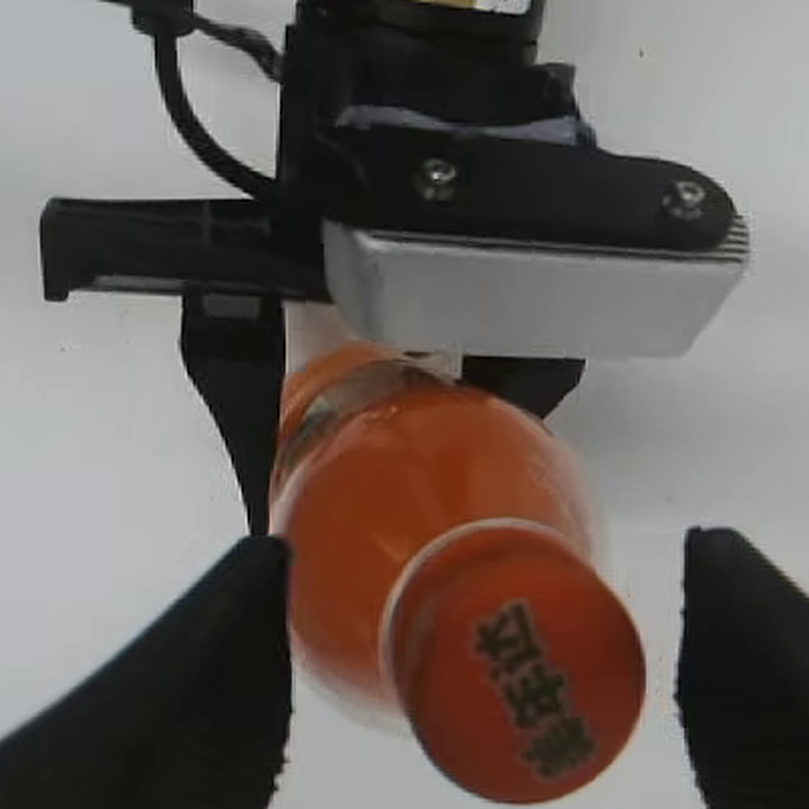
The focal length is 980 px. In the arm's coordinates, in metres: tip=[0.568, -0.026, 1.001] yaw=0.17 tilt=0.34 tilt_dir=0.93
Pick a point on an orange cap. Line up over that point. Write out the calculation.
Orange cap: at (530, 689)
Spot straight below the gripper: (494, 608)
Gap right in the image ≈ 0.002 m
Gap up in the image ≈ -0.006 m
Image right, in the arm's axes = (cos(yaw), sin(yaw)) = (cos(0.17), sin(0.17)) = (0.986, 0.169)
Image up, in the arm's axes = (-sin(yaw), cos(yaw)) = (-0.169, 0.986)
Move = gap right × image right + gap up × image up = 0.002 × (0.986, 0.169) + (-0.006) × (-0.169, 0.986) = (0.003, -0.006) m
New position = tip + move = (0.568, -0.026) + (0.003, -0.006) = (0.571, -0.032) m
Distance to move = √(0.003² + (-0.006)²) = 0.007 m
Already lined up (within 0.02 m)? 0.007 < 0.02, so yes
